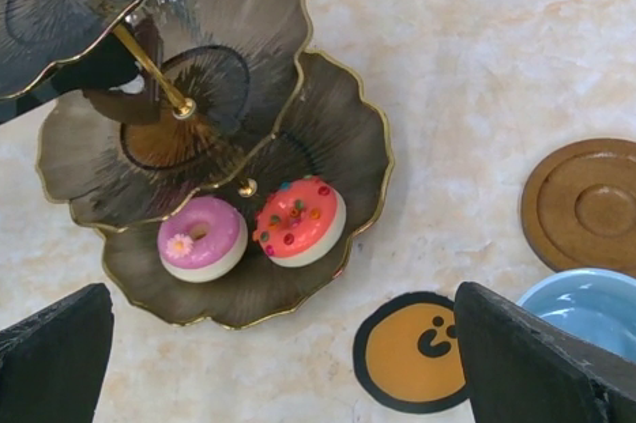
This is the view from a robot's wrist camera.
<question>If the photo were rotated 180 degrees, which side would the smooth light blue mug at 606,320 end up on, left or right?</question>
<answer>left</answer>
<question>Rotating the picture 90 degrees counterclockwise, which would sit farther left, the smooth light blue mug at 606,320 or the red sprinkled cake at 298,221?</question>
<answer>the red sprinkled cake</answer>
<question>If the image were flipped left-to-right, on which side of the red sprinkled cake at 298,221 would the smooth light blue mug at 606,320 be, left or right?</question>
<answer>left</answer>
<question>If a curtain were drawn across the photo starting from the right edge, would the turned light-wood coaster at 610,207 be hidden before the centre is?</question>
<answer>yes</answer>
